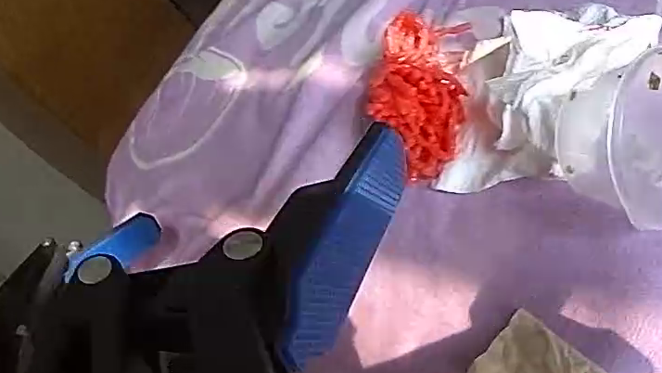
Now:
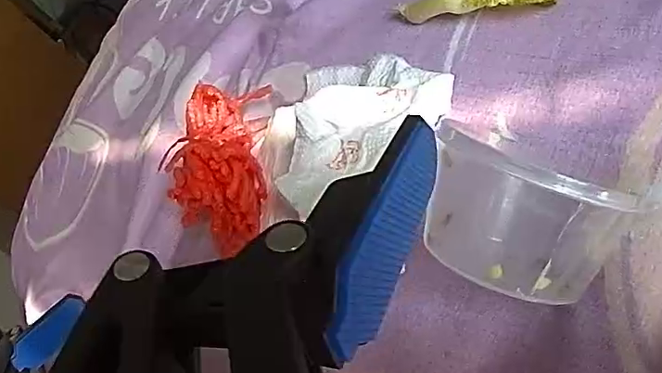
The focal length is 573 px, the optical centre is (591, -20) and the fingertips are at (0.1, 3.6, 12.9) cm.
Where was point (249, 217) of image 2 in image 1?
[444, 139]
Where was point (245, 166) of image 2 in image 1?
[450, 90]
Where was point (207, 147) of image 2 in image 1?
[415, 68]
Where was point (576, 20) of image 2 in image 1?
out of view
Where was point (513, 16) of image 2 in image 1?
out of view
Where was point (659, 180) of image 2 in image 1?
out of view
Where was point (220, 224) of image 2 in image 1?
[412, 142]
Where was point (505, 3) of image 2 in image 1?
out of view
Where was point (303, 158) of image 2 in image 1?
[507, 89]
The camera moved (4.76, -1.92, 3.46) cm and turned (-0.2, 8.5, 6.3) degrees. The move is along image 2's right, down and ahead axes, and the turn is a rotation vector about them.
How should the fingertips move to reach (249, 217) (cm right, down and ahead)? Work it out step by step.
Same point in image 1: (444, 139)
Lens distortion: too large to triangulate
Depth by eye ≈ 17.6 cm
Right of the camera ≈ -13.0 cm
Down from the camera ≈ 9.0 cm
Offset = (right, down, depth) - fingertips = (-13.0, 9.0, 17.6) - (0.1, 3.6, 12.9) = (-13.1, 5.4, 4.7) cm
Between the fingers? no
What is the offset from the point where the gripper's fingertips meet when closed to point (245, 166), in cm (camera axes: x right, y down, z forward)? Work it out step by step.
Same point in image 1: (450, 90)
Lens distortion: too large to triangulate
Depth by eye ≈ 18.2 cm
Right of the camera ≈ -13.3 cm
Down from the camera ≈ 7.1 cm
Offset = (right, down, depth) - fingertips = (-13.3, 7.1, 18.2) - (0.1, 3.6, 12.9) = (-13.4, 3.5, 5.3) cm
Between the fingers? no
